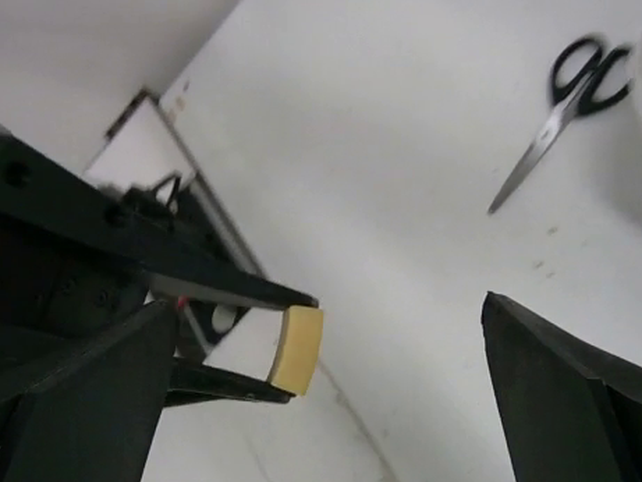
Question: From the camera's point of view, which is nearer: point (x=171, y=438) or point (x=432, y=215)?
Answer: point (x=432, y=215)

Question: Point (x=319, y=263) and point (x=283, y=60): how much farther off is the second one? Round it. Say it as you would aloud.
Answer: thirteen centimetres

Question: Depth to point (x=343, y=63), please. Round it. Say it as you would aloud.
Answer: fifty-seven centimetres

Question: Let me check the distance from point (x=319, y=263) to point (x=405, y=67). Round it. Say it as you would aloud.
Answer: twenty centimetres

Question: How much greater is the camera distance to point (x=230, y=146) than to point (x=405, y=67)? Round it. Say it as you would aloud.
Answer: twelve centimetres

